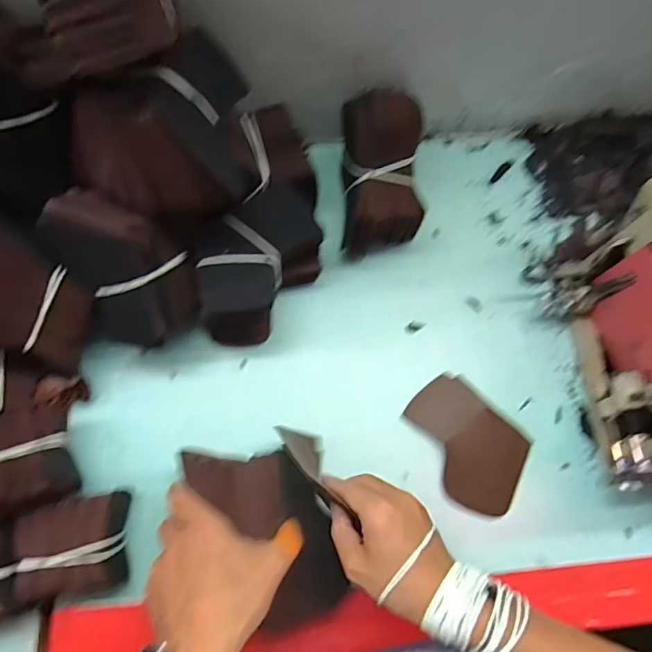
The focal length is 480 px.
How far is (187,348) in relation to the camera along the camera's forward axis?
1.671ft

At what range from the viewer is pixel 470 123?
0.58 metres

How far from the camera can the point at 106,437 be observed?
49.1 cm

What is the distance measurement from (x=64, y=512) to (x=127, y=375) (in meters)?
0.14

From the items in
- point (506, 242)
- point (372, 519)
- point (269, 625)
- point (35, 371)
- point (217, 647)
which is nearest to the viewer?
point (217, 647)

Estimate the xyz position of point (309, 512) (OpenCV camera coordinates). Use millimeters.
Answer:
(-16, 172, 441)

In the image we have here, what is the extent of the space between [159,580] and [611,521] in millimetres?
417

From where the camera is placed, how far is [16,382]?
0.45 m

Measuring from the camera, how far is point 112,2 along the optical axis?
1.011ft

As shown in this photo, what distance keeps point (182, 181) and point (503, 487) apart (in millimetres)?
410

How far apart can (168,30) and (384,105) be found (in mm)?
199

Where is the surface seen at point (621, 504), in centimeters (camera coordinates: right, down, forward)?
(29.0, 17.6, 46.5)

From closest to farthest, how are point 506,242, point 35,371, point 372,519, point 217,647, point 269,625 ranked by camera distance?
point 217,647
point 372,519
point 269,625
point 35,371
point 506,242

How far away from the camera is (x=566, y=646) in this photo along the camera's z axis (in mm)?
300

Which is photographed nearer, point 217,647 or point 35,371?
point 217,647

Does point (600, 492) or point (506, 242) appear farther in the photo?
point (506, 242)

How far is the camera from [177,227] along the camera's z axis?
447 millimetres

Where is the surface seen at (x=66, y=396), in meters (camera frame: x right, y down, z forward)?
(-0.249, 0.068, 0.468)

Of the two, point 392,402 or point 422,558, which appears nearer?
point 422,558

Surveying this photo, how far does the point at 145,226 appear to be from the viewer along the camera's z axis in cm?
39.6

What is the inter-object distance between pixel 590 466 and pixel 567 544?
8.0 cm

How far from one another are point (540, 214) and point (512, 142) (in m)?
0.10

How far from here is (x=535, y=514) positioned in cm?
47.1
